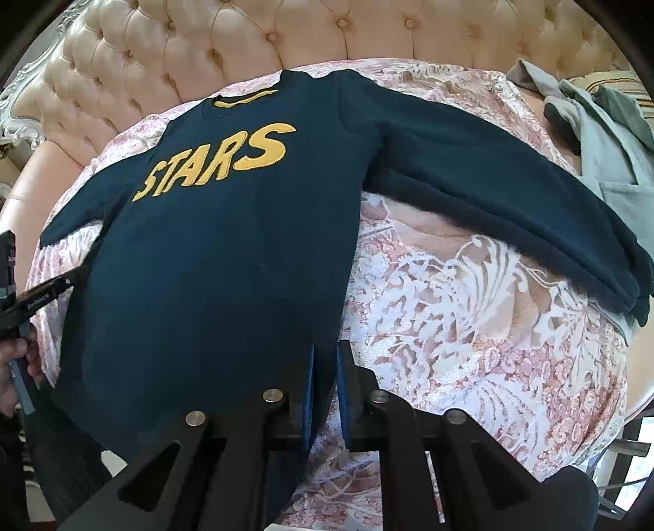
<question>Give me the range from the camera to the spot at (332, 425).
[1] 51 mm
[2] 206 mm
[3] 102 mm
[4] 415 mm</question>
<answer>[3]</answer>
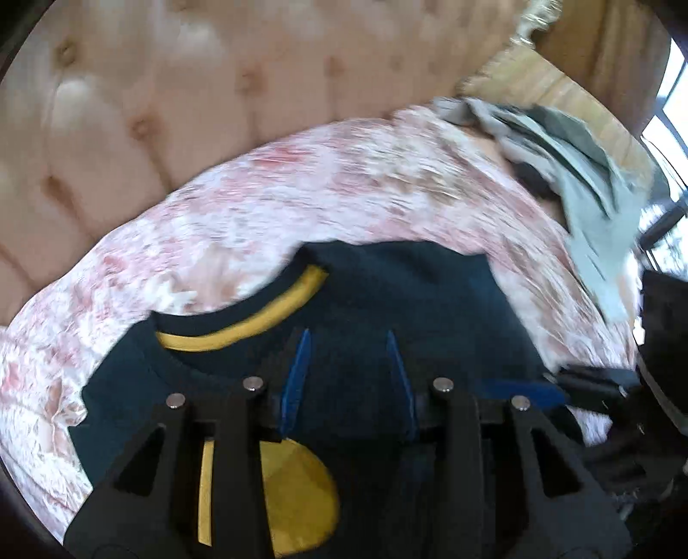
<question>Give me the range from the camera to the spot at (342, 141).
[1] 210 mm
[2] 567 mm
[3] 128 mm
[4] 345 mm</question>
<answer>[4]</answer>
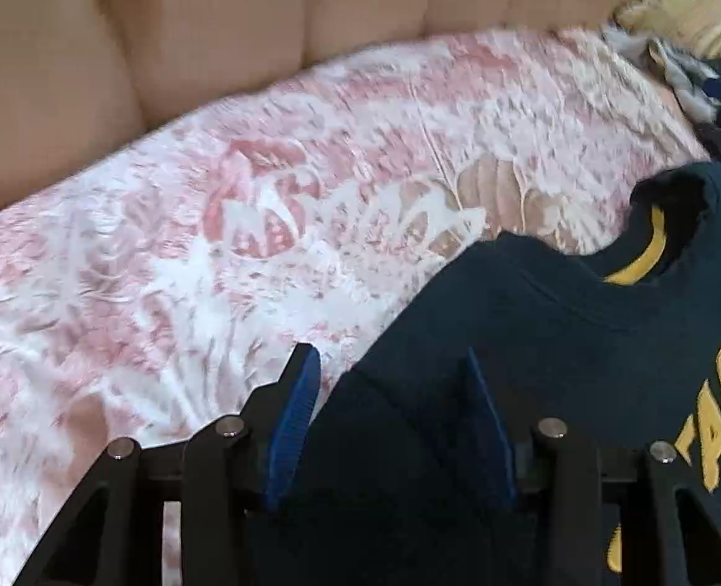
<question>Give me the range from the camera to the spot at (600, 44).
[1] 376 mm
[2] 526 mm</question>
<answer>[1]</answer>
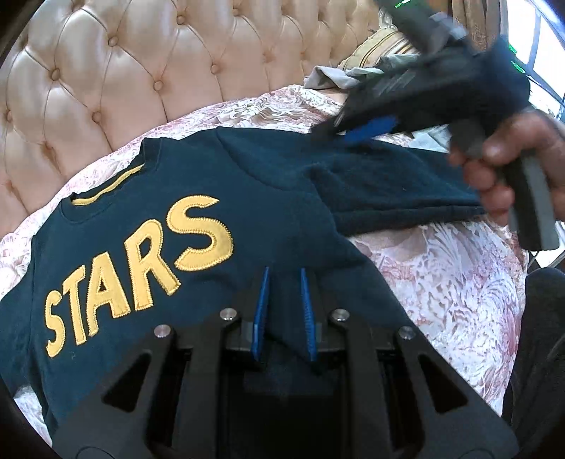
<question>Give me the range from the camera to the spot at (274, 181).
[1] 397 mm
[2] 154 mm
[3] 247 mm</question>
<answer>[2]</answer>
